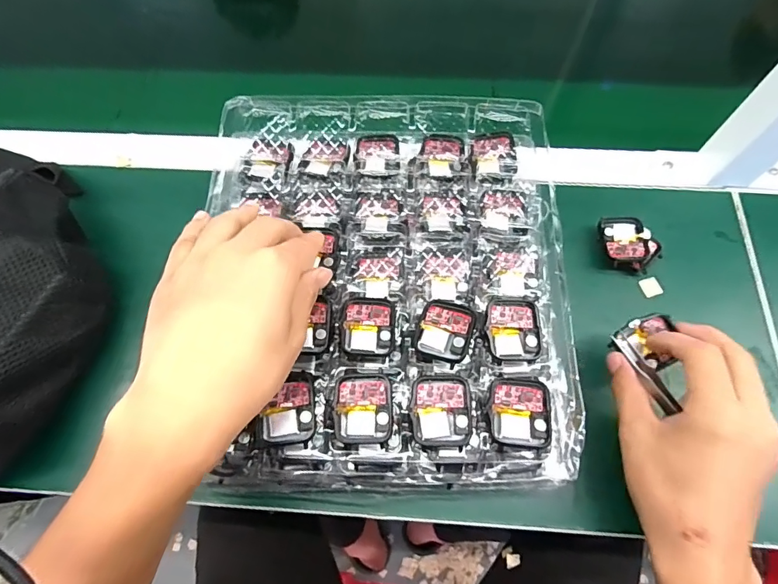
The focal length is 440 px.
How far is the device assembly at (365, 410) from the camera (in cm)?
28.5
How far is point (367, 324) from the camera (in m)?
0.31
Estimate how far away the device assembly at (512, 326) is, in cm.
30.8
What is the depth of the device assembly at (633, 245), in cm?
38.9
